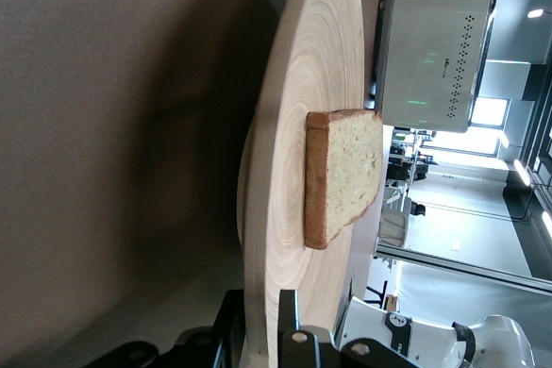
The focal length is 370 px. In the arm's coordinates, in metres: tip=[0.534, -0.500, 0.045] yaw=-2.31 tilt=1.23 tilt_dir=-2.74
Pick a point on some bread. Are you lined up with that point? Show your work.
Bread: at (344, 140)
Spot straight below the gripper: (174, 284)
Offset right in the image ≈ 0.151 m
Offset up in the image ≈ 0.023 m
Image right, in the arm's axes = (cos(yaw), sin(yaw)) = (cos(-2.31), sin(-2.31)) = (-0.674, -0.739)
Image up, in the arm's axes = (-sin(yaw), cos(yaw)) = (0.739, -0.674)
Move = offset right × image right + offset up × image up = 0.151 × (-0.674, -0.739) + 0.023 × (0.739, -0.674) = (-0.085, -0.127) m
Target = tip + move = (0.534, -0.500) + (-0.085, -0.127) = (0.449, -0.627) m
Length of the move = √((-0.085)² + (-0.127)²) = 0.153 m
Lined up (within 0.02 m)? 0.153 ≥ 0.02, so no
